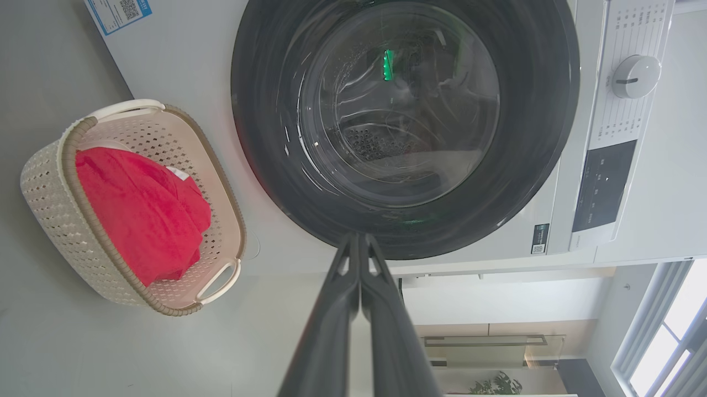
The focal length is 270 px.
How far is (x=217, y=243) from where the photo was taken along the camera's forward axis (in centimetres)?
46.9

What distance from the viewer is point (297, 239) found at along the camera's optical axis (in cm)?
51.7

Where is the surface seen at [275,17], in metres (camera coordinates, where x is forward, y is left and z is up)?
(0.326, 0.097, 0.219)

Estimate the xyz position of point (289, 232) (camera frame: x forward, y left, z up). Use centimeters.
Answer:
(51.1, 12.2, -7.4)

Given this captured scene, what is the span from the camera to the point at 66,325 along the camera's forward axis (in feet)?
1.082

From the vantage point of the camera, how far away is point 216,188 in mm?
448

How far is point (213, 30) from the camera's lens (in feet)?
1.164

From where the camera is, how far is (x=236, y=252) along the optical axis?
18.47 inches

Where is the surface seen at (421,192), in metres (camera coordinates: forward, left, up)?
(0.442, -0.111, 0.003)

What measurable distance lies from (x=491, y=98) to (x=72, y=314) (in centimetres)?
63.5

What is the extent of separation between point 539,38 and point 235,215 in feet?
1.612

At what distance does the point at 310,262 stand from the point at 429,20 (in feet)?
1.492

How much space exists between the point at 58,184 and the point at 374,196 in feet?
1.243

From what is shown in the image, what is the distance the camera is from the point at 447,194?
16.77 inches

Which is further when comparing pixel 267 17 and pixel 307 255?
pixel 307 255

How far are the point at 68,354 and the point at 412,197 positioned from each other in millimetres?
522

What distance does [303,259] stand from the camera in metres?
0.543

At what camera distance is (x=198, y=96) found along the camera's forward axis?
15.74 inches

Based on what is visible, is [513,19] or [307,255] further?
[307,255]

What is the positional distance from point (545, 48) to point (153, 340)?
70.8cm

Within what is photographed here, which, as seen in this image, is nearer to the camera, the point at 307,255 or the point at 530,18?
the point at 530,18
